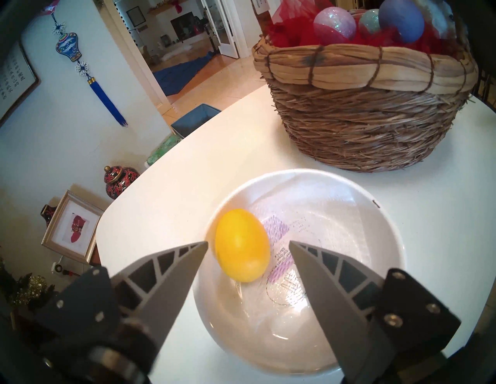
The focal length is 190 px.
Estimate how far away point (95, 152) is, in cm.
101.9
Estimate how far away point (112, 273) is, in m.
0.211
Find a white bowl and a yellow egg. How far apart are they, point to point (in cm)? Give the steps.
White bowl: pixel (386, 233), depth ≈ 11.7 cm
Yellow egg: pixel (241, 245), depth ≈ 12.8 cm
Offset across the image ≈ 9.8 cm
Depth offset = 12.8 − 11.7 = 1.1 cm
Total distance = √(offset across the image² + depth offset²) = √(9.8² + 1.1²) = 9.9 cm
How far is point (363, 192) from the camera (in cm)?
13.0
